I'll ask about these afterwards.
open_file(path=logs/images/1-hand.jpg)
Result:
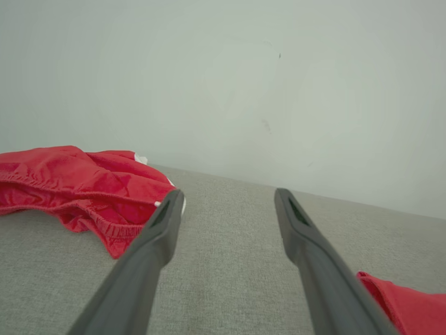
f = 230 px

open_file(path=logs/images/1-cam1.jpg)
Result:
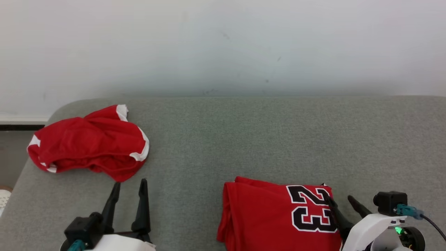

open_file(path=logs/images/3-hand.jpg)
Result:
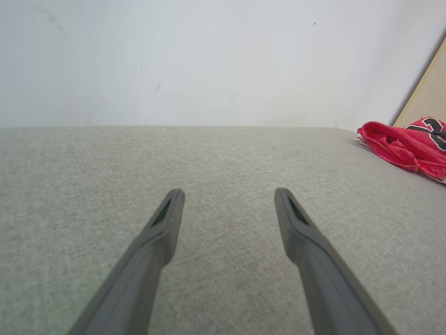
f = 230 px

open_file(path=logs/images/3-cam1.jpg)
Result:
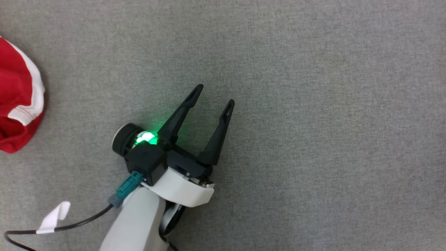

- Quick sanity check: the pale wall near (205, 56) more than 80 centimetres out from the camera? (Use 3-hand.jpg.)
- No.
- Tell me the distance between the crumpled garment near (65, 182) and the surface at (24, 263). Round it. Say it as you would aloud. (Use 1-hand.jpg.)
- Nine centimetres.
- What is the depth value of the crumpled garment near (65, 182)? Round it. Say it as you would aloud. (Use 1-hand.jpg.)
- Twenty-five centimetres.
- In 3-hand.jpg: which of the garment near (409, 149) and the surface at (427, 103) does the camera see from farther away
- The surface at (427, 103).
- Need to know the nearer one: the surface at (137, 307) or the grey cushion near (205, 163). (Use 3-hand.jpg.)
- The surface at (137, 307).
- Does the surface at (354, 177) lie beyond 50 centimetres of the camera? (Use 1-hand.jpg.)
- Yes.
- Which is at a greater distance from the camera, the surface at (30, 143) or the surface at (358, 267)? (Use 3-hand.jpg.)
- The surface at (30, 143).
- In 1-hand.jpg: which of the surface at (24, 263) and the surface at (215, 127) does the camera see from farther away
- The surface at (215, 127).
